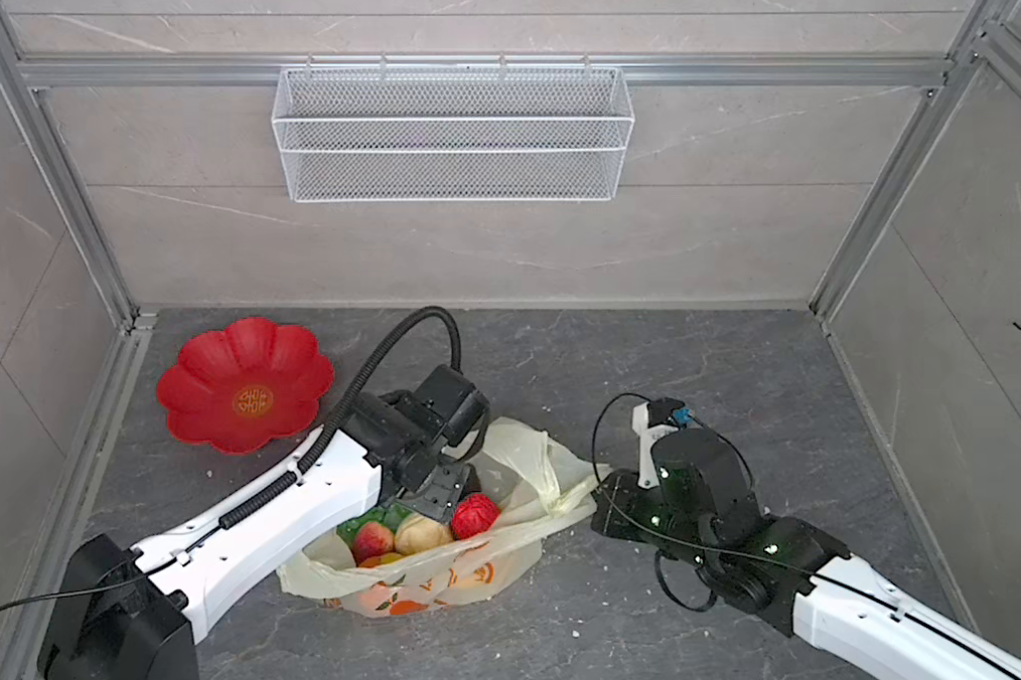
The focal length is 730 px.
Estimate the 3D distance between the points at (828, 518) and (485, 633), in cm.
49.1
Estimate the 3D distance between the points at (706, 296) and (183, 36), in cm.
88.8
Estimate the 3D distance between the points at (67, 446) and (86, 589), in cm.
74.1
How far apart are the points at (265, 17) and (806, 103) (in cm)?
70.8
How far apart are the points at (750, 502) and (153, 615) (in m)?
0.471
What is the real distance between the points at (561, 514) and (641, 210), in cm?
55.7
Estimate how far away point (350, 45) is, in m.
0.921
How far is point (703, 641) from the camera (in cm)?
88.5
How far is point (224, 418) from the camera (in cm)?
106.1
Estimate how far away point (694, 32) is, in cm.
90.1
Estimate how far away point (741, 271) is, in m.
1.212
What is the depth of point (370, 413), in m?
0.593
